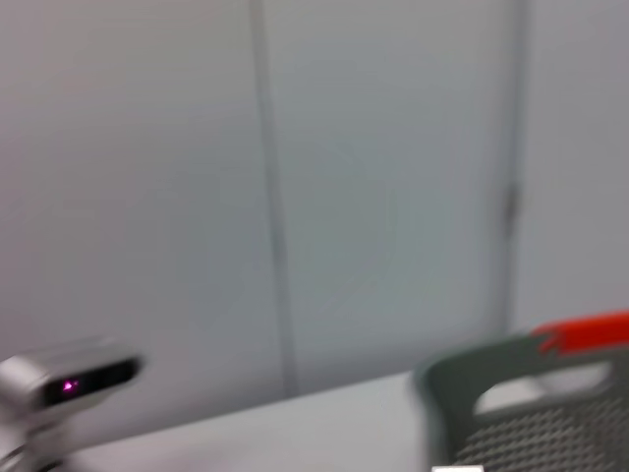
[INFO] camera range to the point at (x=314, y=392) (cm): 80.6
[INFO] the point at (x=588, y=112)-to-point at (x=431, y=121) depth gap (cm): 11.7
[INFO] the point at (x=431, y=121) / the point at (x=314, y=392) distance (cm): 38.7
[INFO] the point at (x=307, y=454) depth value (cm): 65.4
[INFO] nearer item, the point at (x=402, y=206) vs the point at (x=570, y=145): point at (x=570, y=145)
[INFO] the point at (x=69, y=173) camera range (cm): 65.9
